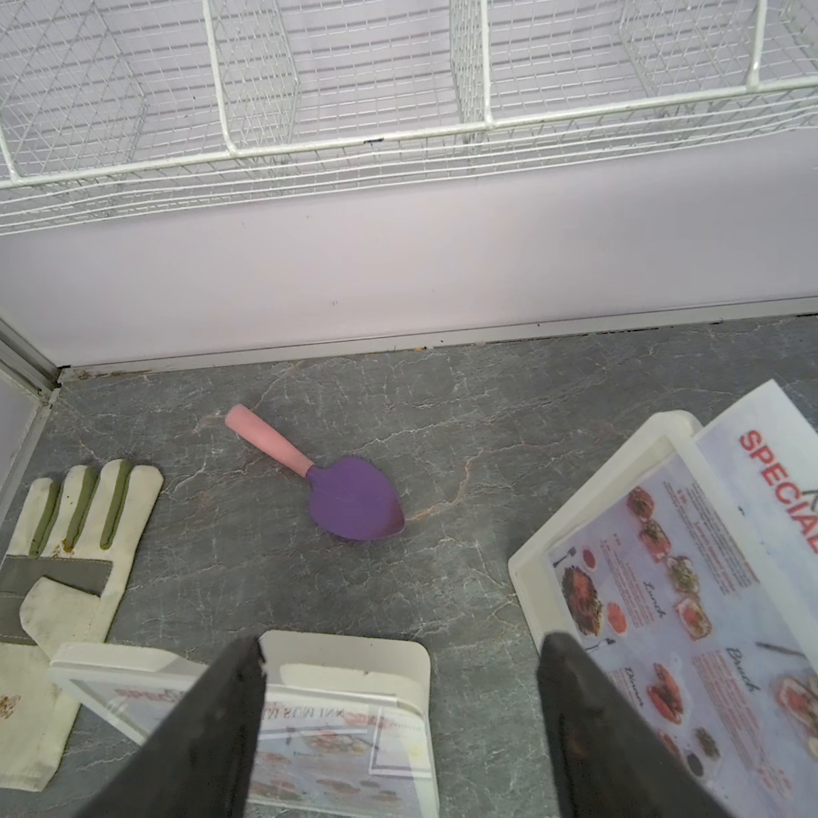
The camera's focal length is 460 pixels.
Measured left/right from the fingertips, the white menu holder located at (x=345, y=756) sits 2.1 cm left.
The distance separating the purple trowel from the fingertips is 34.5 cm.
Counting only the direction the gripper points, the white menu holder located at (x=345, y=756) is ahead of the jaw tips by 6.0 cm.
